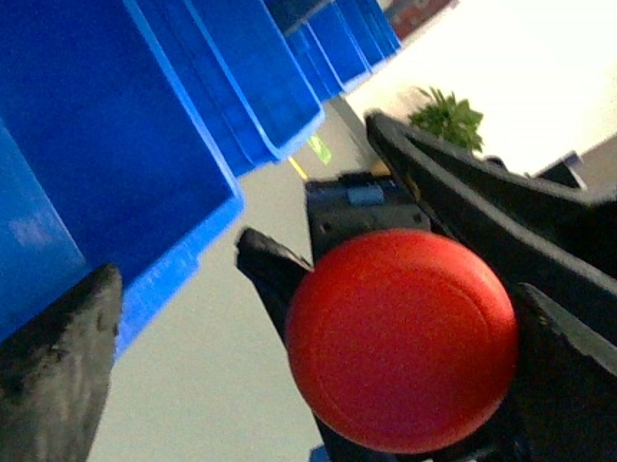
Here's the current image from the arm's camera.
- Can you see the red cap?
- Yes
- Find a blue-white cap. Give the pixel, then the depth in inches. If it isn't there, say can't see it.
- can't see it
